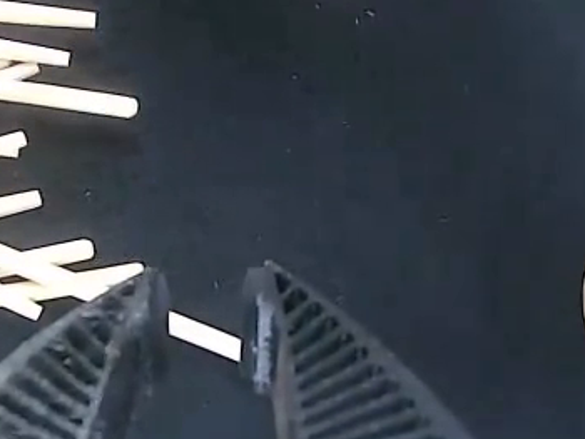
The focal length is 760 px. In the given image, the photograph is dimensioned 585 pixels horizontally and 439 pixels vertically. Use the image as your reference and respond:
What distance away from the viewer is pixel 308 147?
0.738ft

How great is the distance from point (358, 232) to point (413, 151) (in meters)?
0.033

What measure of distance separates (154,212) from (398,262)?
0.241 feet

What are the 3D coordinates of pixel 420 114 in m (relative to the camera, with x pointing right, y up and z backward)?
(0.040, 0.033, -0.239)

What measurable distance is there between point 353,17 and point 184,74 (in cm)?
5.9

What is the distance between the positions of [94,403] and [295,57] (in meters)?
0.152

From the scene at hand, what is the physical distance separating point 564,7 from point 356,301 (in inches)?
5.04

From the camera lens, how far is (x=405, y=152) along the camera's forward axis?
0.771 ft

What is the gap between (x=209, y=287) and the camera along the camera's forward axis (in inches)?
8.19

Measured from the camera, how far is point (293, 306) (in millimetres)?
122

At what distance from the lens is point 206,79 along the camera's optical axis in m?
0.219

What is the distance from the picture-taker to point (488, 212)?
0.240 metres

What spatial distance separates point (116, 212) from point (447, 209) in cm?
10.0

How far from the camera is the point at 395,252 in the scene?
0.747ft

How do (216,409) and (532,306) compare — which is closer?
(216,409)

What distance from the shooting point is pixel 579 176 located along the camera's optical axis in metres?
0.254

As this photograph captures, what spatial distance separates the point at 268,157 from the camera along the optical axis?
8.67 inches

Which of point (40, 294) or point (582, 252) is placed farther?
point (582, 252)

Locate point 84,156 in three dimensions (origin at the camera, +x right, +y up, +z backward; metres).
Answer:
(-0.057, 0.017, -0.204)

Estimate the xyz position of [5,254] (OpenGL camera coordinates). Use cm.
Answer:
(-7.3, -0.9, -18.8)

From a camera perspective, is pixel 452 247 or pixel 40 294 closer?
pixel 40 294
